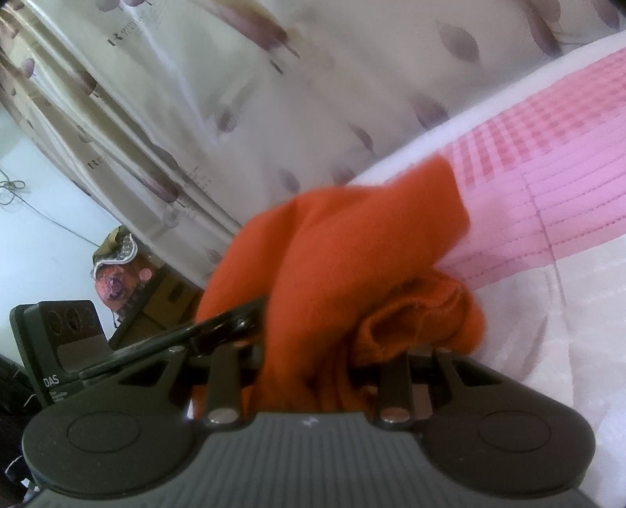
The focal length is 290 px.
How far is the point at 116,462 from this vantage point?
0.117 ft

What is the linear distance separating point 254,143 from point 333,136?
0.630ft

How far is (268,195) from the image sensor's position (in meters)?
0.74

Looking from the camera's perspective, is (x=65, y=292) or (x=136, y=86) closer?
(x=136, y=86)

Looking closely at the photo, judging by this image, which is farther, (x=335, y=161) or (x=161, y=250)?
(x=161, y=250)

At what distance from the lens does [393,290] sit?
9.6 cm

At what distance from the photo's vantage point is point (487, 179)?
26.2cm

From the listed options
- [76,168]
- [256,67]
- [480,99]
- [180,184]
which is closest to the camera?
[480,99]

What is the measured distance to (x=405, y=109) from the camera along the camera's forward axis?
0.47 meters

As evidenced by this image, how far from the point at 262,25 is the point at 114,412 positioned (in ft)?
1.78

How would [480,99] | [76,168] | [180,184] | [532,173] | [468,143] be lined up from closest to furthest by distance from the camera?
[532,173] < [468,143] < [480,99] < [180,184] < [76,168]

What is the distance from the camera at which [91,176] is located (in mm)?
912

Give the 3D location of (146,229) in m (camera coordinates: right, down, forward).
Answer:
(-0.625, -0.109, 0.997)

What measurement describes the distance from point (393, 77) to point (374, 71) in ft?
0.12

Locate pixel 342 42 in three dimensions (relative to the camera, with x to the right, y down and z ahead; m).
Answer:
(0.058, -0.381, 0.413)

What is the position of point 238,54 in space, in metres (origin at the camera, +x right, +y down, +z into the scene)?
(-0.146, -0.415, 0.479)

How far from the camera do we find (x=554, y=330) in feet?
0.39

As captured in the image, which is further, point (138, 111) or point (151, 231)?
point (151, 231)

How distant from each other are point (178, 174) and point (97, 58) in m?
0.45

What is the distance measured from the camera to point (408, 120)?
48.5 cm

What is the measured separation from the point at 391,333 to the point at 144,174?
2.922 feet

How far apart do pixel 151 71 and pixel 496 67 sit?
75.6cm

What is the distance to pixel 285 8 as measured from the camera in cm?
37.7
